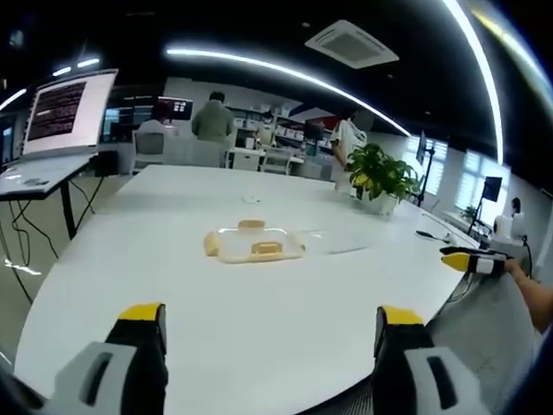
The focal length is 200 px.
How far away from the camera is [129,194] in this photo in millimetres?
501

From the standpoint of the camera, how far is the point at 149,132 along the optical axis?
1.754 meters

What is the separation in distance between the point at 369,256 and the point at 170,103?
341.7cm

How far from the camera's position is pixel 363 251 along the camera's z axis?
0.464 metres

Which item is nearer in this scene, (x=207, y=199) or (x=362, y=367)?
(x=362, y=367)

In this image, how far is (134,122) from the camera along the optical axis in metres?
3.902

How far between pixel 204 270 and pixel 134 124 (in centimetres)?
568.2

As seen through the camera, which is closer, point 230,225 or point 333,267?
point 333,267

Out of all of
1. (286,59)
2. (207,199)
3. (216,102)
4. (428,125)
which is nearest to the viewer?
(207,199)

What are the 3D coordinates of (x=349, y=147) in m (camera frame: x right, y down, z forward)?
(0.691, -0.569, 1.701)

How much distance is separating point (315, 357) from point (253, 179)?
919mm

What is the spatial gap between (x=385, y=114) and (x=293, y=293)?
5915mm

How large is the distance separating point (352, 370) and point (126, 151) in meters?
5.012

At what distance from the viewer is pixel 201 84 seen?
4.531m

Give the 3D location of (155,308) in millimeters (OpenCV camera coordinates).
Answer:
(-67, 55, 83)

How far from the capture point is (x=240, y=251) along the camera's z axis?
13.86 inches

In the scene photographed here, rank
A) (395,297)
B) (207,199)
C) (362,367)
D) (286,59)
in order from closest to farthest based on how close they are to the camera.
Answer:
1. (362,367)
2. (395,297)
3. (207,199)
4. (286,59)

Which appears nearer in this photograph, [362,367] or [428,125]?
[362,367]

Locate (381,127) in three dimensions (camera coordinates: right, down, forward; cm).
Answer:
(366.1, -283.9, 572.6)

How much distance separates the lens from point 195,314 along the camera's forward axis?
20.2 centimetres

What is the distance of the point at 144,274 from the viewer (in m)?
0.236

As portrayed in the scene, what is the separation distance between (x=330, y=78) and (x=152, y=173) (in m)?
4.279

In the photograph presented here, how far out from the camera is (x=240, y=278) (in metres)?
0.291
